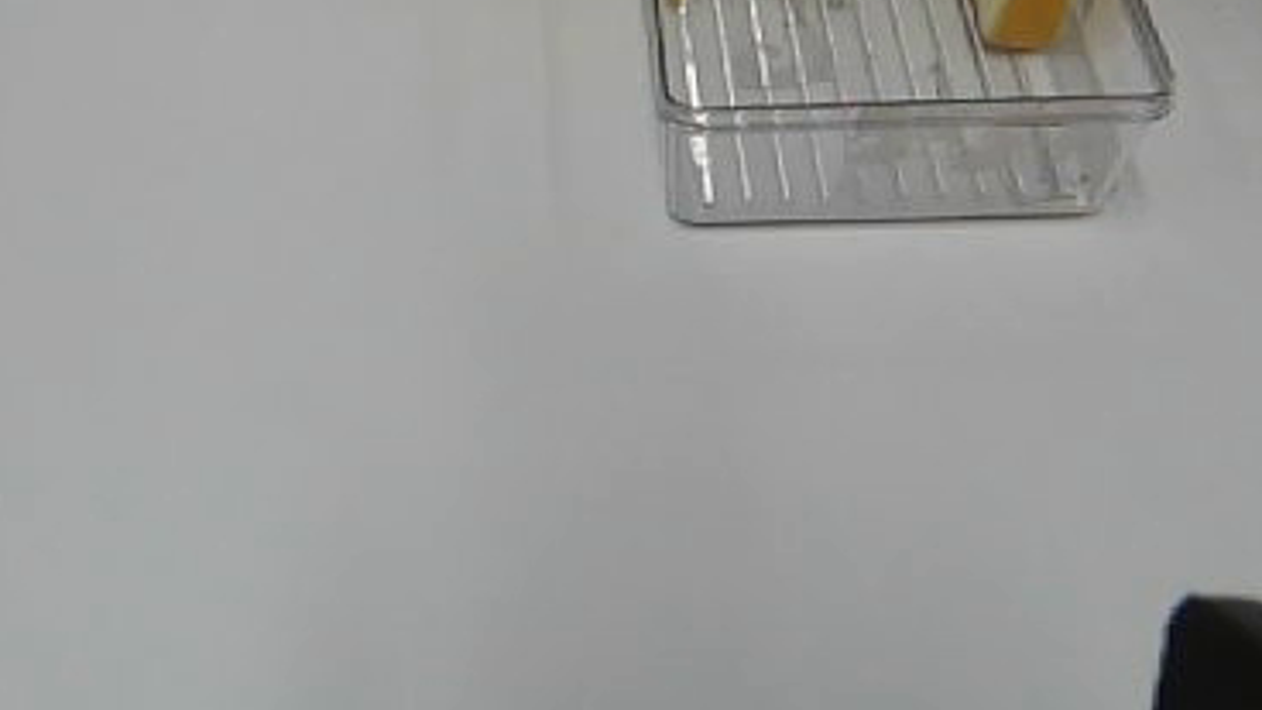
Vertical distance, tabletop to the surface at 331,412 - 0 centimetres
